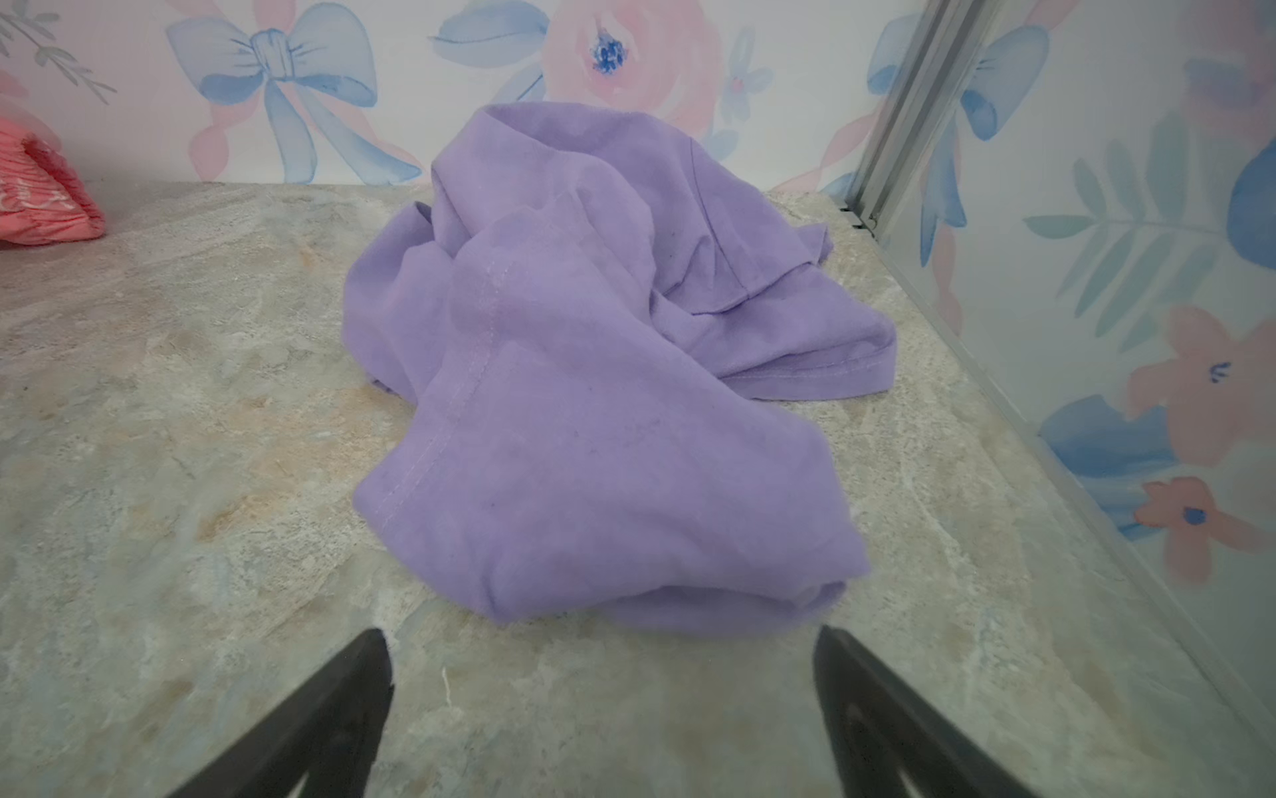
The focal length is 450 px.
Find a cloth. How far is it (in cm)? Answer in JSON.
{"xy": [600, 294], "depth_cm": 16.5}
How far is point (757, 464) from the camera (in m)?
0.139
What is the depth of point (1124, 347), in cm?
24.7
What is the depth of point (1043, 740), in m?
0.149
